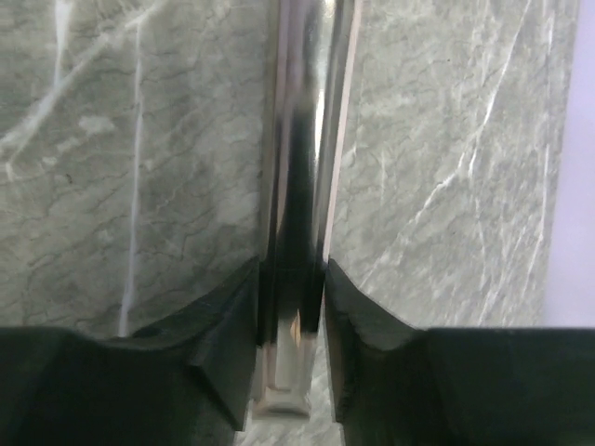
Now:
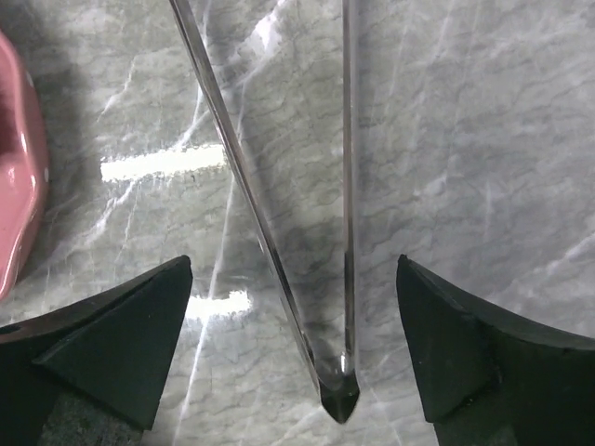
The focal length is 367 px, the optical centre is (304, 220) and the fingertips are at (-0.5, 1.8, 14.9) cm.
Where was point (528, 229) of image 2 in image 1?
[406, 188]
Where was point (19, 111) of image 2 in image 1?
out of view
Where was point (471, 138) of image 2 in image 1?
[372, 109]
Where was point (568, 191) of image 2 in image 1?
[426, 154]
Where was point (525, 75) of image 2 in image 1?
[404, 51]
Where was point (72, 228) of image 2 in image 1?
out of view
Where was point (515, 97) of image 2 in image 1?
[398, 71]
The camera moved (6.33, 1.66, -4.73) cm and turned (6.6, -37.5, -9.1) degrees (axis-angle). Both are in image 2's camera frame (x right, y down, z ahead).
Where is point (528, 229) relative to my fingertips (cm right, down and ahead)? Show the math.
In image 1: (406, 188)
Lens distortion: small
With the camera's turn undone = (406, 188) rotated by (-6.6, 37.5, 9.1) degrees = (793, 280)
Shift in x = 793 - 528 = 265 px
Pixels from centre = 793 - 304 = 489 px
Depth = (focal length * move right - pixels from centre * move ahead) / shift = (367 * 6.33 - 489 * (-4.73)) / 265 = (2323.11 - (-2312.97)) / 265 = 4636.08 / 265 = 17.5 cm
Right of the camera = (x - centre x) * depth / focal length = (528 - 304) * 17.5 / 367 = 10.7 cm
Down from the camera = (y - centre y) * depth / focal length = (229 - 220) * 17.5 / 367 = 0.4 cm
From the fingertips = (right, down, depth) - fingertips = (10.7, 0.4, 17.5) - (-0.5, 1.8, 14.9) = (11.2, -1.4, 2.6) cm
Is that point where the fingertips would close? no
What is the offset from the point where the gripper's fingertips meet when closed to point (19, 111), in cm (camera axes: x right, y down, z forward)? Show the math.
In image 1: out of view, so can't triangulate
Depth by eye ≈ 14.1 cm
Right of the camera ≈ -11.1 cm
Down from the camera ≈ -4.3 cm
From the fingertips = (right, down, depth) - fingertips = (-11.1, -4.3, 14.1) - (-0.5, 1.8, 14.9) = (-10.6, -6.1, -0.8) cm
Is that point where the fingertips would close? no
